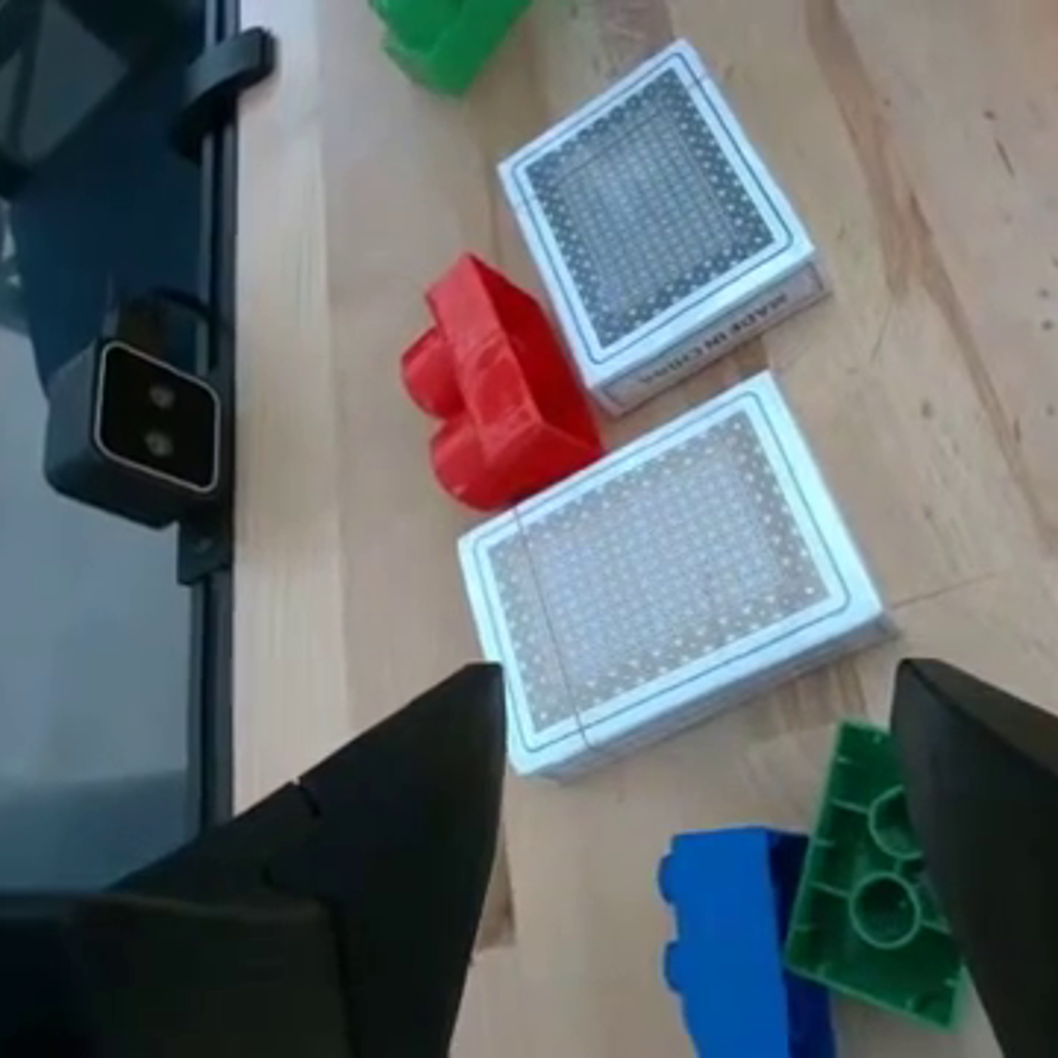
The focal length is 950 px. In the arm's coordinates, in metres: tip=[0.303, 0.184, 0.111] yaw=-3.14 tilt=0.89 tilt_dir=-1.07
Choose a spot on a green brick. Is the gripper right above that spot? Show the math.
Green brick: pixel (871, 886)
Going straight down, the gripper lands at: (915, 795)
Offset right in the picture ~ -0.005 m
Offset up in the picture ~ -0.018 m
Picture right, in the arm's axes = (cos(yaw), sin(yaw)) = (cos(-3.14), sin(-3.14)) = (-1.000, -0.002)
Picture up, in the arm's axes = (-sin(yaw), cos(yaw)) = (0.002, -1.000)
Move = offset right * picture right + offset up * picture up = -0.005 * (-1.000, -0.002) + (-0.018) * (0.002, -1.000) = (0.005, 0.018) m
New position = tip + move = (0.303, 0.184) + (0.005, 0.018) = (0.308, 0.202) m
Length of the move = sqrt(0.005**2 + 0.018**2) = 0.019 m
Lined up (within 0.02 m)? 0.019 < 0.02, so yes
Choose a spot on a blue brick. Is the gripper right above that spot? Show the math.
Blue brick: pixel (733, 933)
Going straight down, the gripper lands at: (915, 795)
Offset right in the picture ~ -0.028 m
Offset up in the picture ~ -0.026 m
Picture right, in the arm's axes = (cos(yaw), sin(yaw)) = (cos(-3.14), sin(-3.14)) = (-1.000, -0.002)
Picture up, in the arm's axes = (-sin(yaw), cos(yaw)) = (0.002, -1.000)
Move = offset right * picture right + offset up * picture up = -0.028 * (-1.000, -0.002) + (-0.026) * (0.002, -1.000) = (0.028, 0.026) m
New position = tip + move = (0.303, 0.184) + (0.028, 0.026) = (0.331, 0.210) m
Length of the move = sqrt(0.028**2 + 0.026**2) = 0.038 m
Lined up (within 0.02 m)? 0.038 >= 0.02, so no
